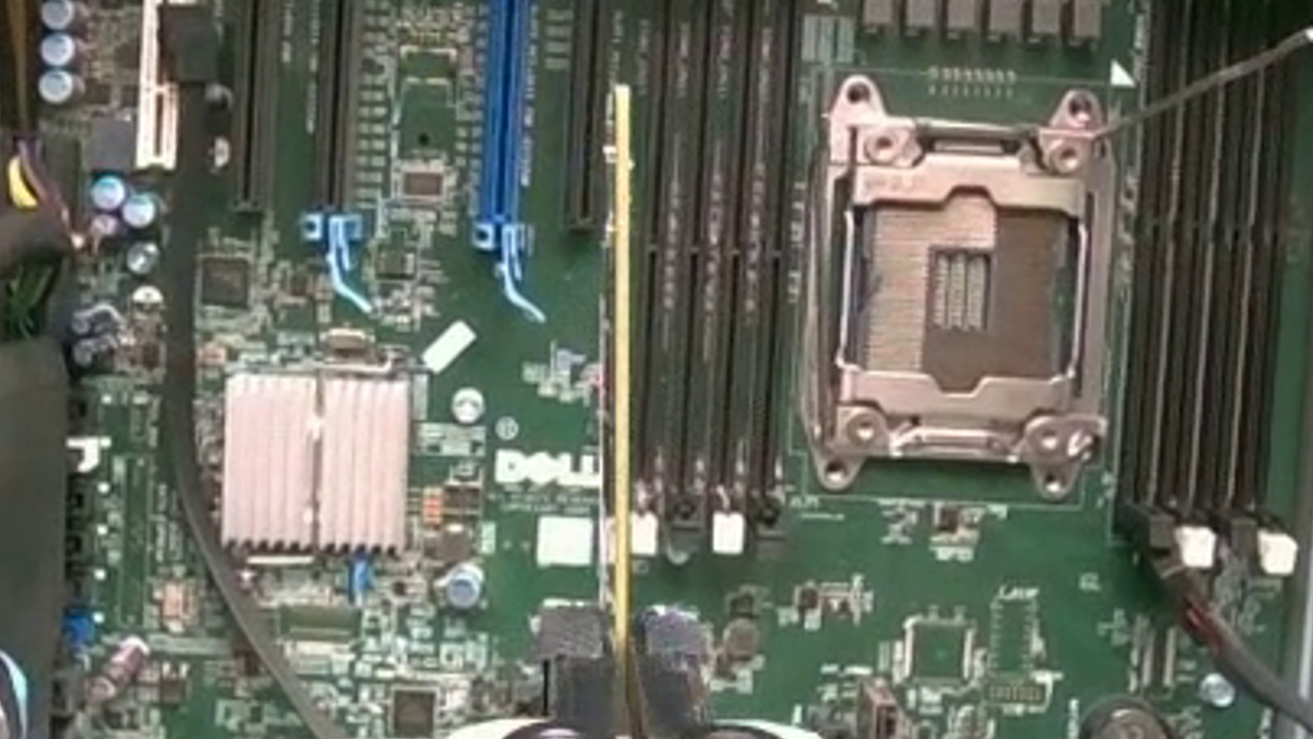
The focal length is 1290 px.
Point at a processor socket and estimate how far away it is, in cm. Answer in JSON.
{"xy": [959, 236], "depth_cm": 31.9}
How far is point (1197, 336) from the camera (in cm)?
32.2
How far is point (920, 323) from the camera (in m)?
0.319
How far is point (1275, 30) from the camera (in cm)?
32.0
